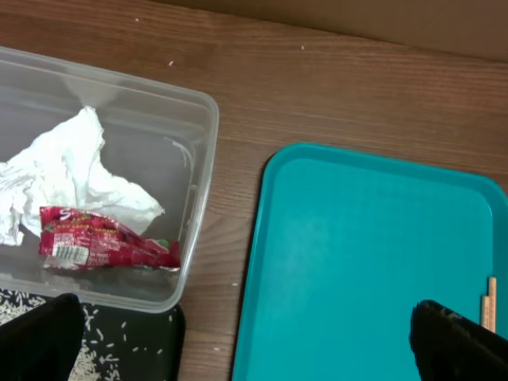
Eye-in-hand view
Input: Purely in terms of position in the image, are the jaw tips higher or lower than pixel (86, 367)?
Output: higher
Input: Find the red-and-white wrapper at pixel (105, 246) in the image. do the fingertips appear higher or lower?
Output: lower
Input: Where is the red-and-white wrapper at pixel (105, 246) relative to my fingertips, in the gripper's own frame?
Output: 5.4 in left, 4.7 in down, 8.0 in forward
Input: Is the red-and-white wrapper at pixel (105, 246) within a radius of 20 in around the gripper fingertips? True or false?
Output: true
